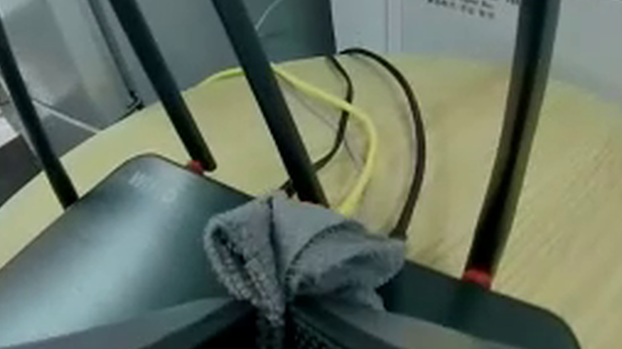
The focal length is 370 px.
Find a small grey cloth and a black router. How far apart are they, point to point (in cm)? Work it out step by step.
Small grey cloth: at (276, 249), depth ≈ 10.6 cm
Black router: at (124, 247), depth ≈ 16.5 cm
Gap in the image plane ≈ 7.8 cm
Depth gap = 16.5 - 10.6 = 5.9 cm
Distance = √(gap in the image plane² + depth gap²) = √(7.8² + 5.9²) = 9.8 cm
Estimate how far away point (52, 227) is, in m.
0.18
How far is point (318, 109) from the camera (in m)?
0.30
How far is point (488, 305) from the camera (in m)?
0.11
